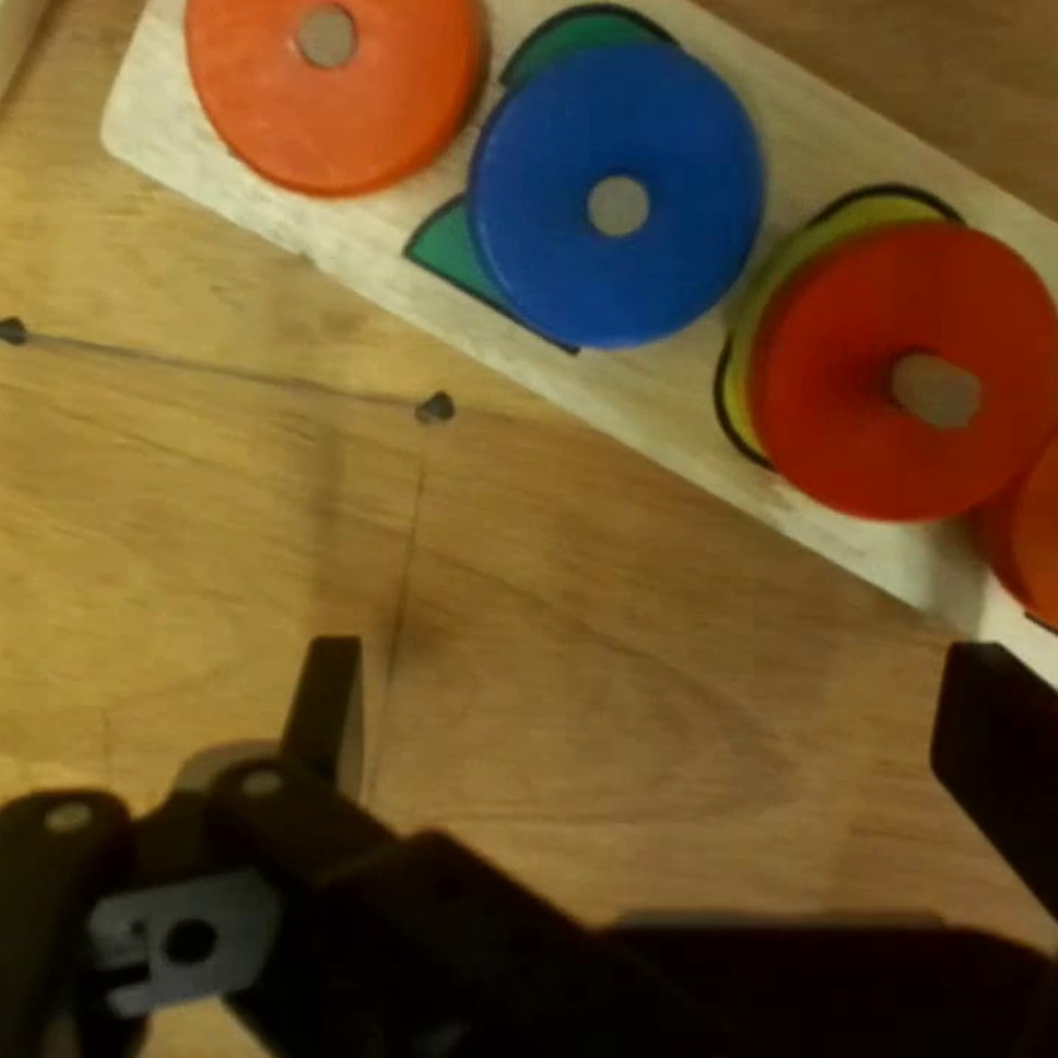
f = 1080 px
**Question:** Which direction, left or right, would a camera pan that heads away from the orange disc seen at <334, 124>?
**Answer:** Right

**Question:** Is a small rightward camera yaw a good way to centre the orange disc seen at <334, 124>?
**Answer:** No

